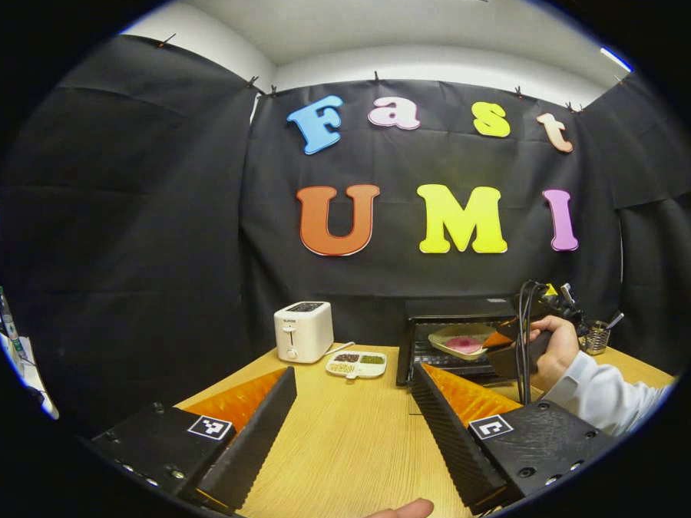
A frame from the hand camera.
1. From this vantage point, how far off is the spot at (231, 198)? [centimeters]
81.5cm
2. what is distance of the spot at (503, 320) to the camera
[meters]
0.401m
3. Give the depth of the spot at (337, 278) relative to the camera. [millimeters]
849mm
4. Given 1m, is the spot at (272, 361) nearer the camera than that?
yep
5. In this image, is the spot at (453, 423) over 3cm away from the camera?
yep
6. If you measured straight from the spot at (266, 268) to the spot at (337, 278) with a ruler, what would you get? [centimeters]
28.0cm
